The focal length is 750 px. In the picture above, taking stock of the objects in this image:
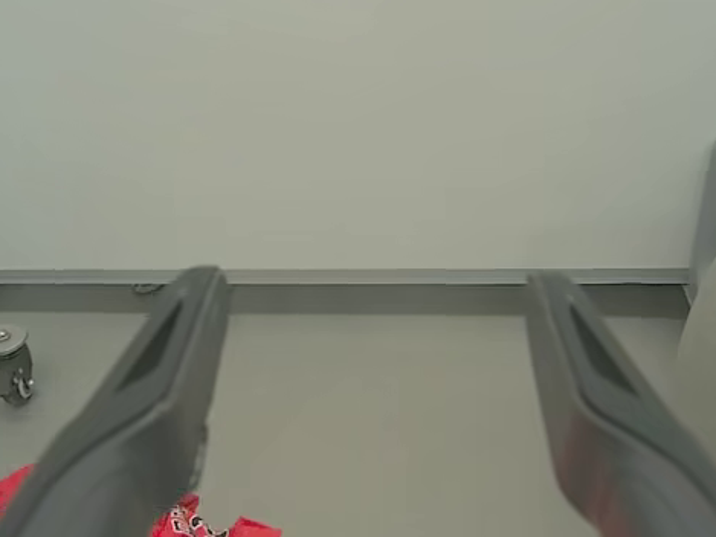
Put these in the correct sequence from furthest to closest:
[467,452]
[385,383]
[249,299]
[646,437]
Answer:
[249,299], [385,383], [467,452], [646,437]

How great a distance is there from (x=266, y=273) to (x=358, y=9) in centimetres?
32.5

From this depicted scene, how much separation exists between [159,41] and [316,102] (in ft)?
0.540

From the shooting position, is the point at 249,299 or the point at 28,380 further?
the point at 249,299

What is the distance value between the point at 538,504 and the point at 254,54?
49.0 cm

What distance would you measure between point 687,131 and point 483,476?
381 millimetres

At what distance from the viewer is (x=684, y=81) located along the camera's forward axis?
27.20 inches

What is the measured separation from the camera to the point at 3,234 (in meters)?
0.877

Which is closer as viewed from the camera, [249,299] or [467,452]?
[467,452]

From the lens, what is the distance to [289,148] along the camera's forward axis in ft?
2.534

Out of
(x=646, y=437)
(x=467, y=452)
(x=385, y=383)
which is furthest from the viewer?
(x=385, y=383)

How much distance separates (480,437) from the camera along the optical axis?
0.737 meters

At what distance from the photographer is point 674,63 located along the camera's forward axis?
2.238 ft

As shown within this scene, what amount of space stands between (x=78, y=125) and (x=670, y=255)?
2.105ft

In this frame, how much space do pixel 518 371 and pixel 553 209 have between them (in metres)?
0.173

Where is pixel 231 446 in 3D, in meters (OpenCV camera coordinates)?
(-0.125, 0.176, 0.753)

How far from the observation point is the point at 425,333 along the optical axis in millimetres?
863

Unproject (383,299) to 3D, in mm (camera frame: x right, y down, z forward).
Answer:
(32, 38, 922)

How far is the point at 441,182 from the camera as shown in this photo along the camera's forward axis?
30.53 inches

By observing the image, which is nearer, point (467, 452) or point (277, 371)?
point (467, 452)

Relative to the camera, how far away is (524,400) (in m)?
0.765

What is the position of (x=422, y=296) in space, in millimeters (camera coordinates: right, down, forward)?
(78, 34, 920)

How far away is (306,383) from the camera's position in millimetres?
815
